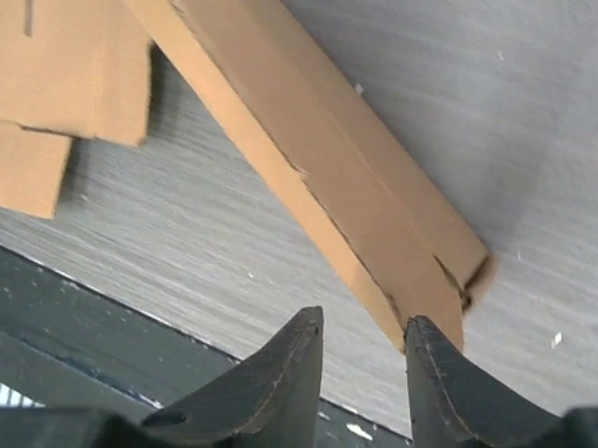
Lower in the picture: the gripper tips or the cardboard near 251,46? The gripper tips.
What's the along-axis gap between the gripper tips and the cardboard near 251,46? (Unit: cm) 10.6 cm.
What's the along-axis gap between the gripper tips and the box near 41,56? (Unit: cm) 24.9 cm.
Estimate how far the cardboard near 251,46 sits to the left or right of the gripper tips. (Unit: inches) Left: 1.7 in.
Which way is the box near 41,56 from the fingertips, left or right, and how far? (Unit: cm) Left: 22.1 cm.
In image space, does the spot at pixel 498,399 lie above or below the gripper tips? Below.
